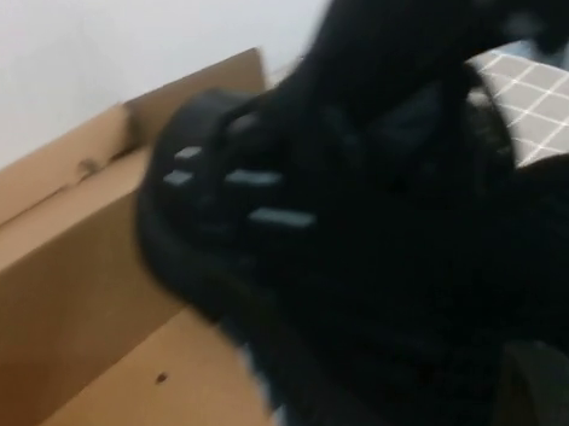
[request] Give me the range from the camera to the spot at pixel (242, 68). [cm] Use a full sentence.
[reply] From the lens, the spot at pixel (242, 68) is about 53.7 centimetres away.
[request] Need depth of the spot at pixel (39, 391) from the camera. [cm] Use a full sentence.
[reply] Along the camera's viewing axis, the spot at pixel (39, 391) is 44.8 centimetres out.
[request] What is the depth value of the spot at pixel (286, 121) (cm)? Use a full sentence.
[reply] The spot at pixel (286, 121) has a depth from the camera of 20.1 centimetres.
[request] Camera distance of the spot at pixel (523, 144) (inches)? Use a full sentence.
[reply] Relative to the camera, the spot at pixel (523, 144) sits at a depth of 28.2 inches.
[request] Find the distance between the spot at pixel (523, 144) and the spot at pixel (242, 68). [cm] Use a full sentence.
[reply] A straight line from the spot at pixel (523, 144) to the spot at pixel (242, 68) would be 31.9 centimetres long.
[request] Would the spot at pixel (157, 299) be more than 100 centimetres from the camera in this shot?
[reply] No
